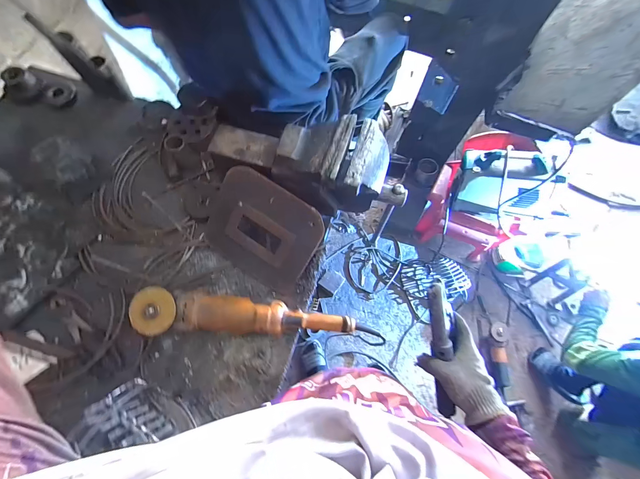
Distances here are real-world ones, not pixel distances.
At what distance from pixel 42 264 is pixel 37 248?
0.134ft

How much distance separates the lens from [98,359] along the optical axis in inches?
20.22

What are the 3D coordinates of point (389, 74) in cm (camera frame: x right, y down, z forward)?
(20.8, -49.5, 84.1)

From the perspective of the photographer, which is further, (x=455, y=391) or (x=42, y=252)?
(x=42, y=252)

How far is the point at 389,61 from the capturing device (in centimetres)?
79.1

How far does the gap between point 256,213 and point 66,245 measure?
1.331 ft

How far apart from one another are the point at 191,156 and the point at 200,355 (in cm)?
43.0

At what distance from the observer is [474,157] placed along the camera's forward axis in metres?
1.164

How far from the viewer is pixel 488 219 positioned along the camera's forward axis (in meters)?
1.273

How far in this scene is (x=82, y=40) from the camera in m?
0.883

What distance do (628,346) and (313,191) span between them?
1.209 metres

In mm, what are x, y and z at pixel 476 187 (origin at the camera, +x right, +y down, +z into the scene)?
(664, -222, 1189)

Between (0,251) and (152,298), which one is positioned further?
(0,251)

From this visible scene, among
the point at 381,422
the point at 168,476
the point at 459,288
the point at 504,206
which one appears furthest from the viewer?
the point at 459,288

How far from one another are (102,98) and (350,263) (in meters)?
1.159

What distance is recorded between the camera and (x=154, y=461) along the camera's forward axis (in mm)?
170

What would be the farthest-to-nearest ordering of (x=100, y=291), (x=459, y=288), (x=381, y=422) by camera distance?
(x=459, y=288), (x=100, y=291), (x=381, y=422)

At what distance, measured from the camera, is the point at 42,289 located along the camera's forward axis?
543mm

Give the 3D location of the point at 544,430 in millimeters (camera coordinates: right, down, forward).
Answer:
(956, 816, 1193)

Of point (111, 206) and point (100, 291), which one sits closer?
point (100, 291)

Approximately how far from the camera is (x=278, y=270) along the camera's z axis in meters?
0.550

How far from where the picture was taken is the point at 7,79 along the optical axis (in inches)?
26.23

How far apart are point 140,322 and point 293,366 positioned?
97.0 cm
